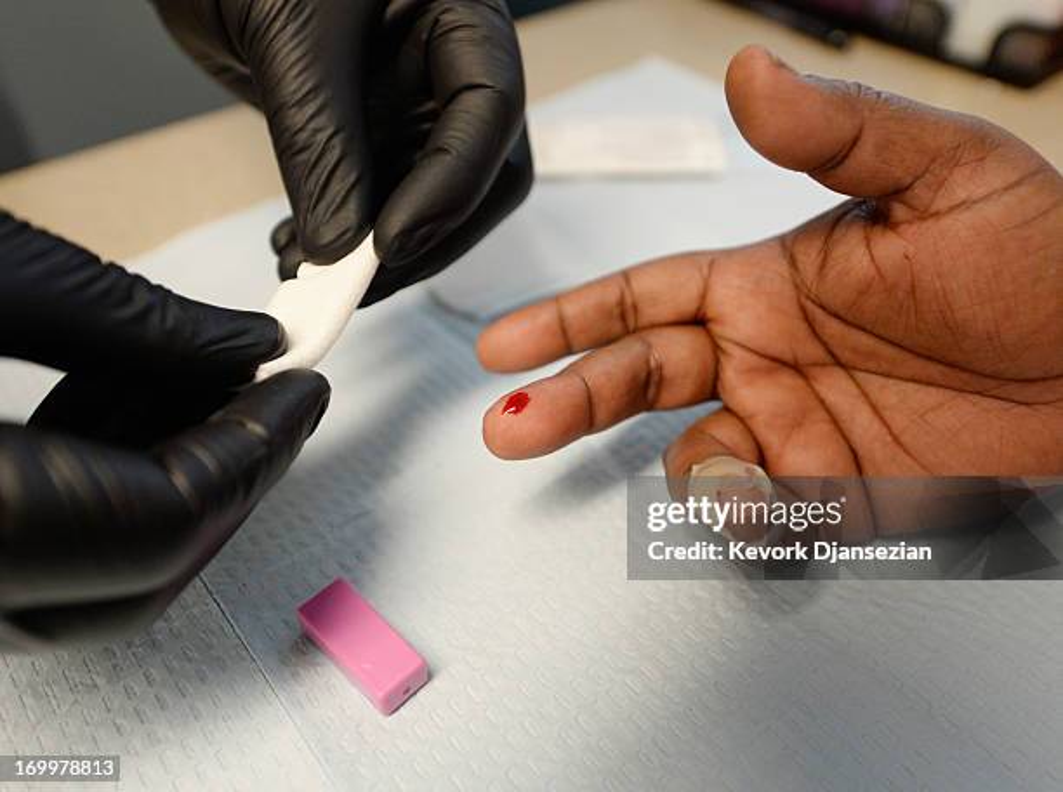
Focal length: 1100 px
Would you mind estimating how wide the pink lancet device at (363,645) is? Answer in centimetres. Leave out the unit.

1.4

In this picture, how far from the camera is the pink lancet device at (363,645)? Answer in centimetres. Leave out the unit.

23.7

